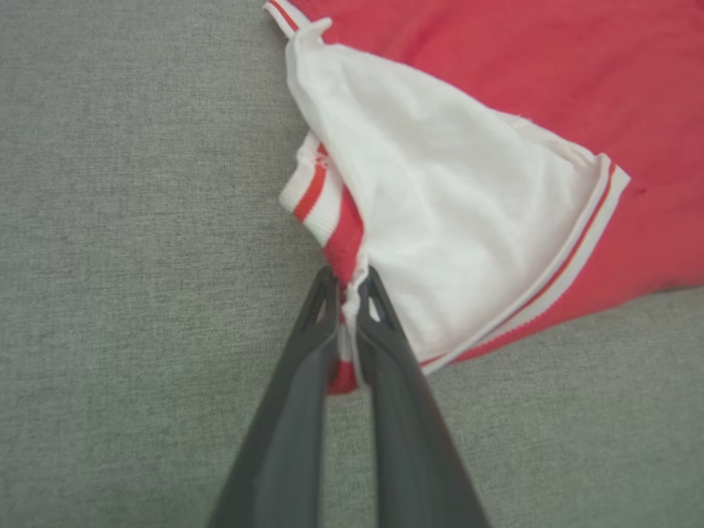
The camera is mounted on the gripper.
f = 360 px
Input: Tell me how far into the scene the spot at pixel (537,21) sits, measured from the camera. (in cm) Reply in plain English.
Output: I'd say 21 centimetres.
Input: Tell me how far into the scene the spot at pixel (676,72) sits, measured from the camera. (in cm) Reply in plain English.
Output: I'd say 22 centimetres.
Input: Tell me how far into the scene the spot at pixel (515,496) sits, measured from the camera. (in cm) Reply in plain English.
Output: I'd say 14 centimetres.
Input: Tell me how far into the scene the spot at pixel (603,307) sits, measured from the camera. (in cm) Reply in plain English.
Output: I'd say 16 centimetres.
